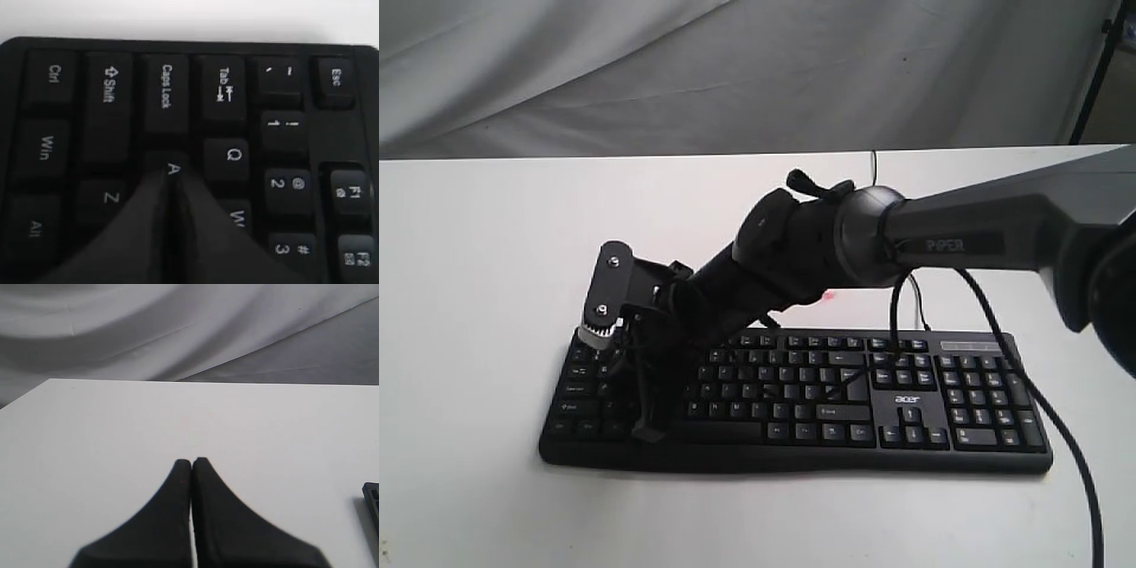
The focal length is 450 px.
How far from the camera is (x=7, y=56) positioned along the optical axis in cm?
15.0

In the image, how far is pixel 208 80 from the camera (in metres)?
0.149

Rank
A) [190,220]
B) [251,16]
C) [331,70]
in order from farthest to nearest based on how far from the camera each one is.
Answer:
[251,16]
[331,70]
[190,220]

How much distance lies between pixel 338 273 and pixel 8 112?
112 millimetres

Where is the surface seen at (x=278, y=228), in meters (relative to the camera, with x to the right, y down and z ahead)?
(0.026, 0.026, 0.140)

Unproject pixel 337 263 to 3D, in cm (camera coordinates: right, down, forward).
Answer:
(4.3, 3.5, 13.9)

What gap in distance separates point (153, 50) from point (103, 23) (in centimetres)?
3.2

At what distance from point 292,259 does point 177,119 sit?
0.053 metres

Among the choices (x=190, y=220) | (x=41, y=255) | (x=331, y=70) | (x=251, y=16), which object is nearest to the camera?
(x=190, y=220)

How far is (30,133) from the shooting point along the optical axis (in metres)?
0.141

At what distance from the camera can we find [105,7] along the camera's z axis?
17.4 centimetres

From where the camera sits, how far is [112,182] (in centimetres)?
13.8

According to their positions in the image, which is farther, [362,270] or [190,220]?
[362,270]

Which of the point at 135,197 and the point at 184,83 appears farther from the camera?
the point at 184,83

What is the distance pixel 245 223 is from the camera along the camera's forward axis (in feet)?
0.456

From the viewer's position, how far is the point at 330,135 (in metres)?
0.151

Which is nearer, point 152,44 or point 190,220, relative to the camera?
point 190,220

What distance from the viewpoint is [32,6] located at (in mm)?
170

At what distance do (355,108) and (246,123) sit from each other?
38mm

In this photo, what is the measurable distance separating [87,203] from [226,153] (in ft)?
0.149

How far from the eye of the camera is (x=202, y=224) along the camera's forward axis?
87 millimetres

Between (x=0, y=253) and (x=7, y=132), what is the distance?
3.7 centimetres

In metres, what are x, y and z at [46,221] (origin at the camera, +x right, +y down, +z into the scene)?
(-0.042, 0.023, 0.134)
